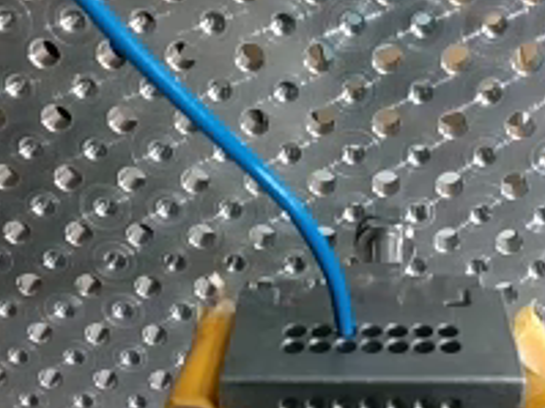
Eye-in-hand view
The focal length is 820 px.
camera-nearest of the surface at <171, 321> and the surface at <297, 97>: the surface at <297, 97>
closest to lens, the surface at <69, 20> or the surface at <23, 258>: the surface at <69, 20>
the surface at <373, 97> distance from lens: 245 millimeters
dist the surface at <297, 97> to the surface at <23, 258>: 111 millimeters
viewer distance to the surface at <423, 34>: 235 millimeters
distance from camera to the surface at <247, 143>: 258 millimeters
